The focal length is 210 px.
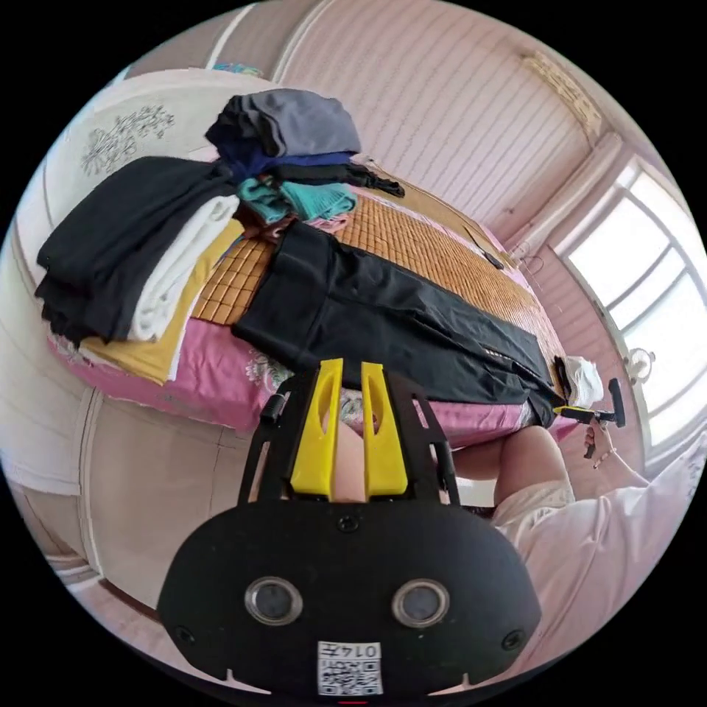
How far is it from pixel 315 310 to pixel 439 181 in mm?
2667

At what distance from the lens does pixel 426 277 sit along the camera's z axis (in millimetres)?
786

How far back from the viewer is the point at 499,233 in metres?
2.250

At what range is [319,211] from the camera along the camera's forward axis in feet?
1.583

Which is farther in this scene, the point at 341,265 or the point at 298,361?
the point at 341,265

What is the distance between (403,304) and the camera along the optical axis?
61.2cm

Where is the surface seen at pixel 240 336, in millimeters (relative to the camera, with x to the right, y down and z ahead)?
(-244, -53, 394)

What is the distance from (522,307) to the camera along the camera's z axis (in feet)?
3.809

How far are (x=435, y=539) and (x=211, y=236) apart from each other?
50.1 cm

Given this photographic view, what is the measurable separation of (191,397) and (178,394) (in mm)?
39

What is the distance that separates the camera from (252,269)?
485 millimetres

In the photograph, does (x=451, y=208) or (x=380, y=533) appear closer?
(x=380, y=533)

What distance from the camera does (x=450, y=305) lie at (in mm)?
731

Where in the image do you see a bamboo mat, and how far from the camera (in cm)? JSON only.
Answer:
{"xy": [412, 236], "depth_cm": 95.1}

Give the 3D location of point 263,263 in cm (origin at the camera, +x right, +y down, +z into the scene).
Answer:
(-25.9, -27.1, 50.3)

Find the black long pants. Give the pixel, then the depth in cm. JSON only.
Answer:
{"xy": [383, 316], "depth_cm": 56.3}

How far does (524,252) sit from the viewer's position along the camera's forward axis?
2099 mm

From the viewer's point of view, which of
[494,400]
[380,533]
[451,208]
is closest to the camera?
[380,533]

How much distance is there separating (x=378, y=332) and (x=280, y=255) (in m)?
0.341
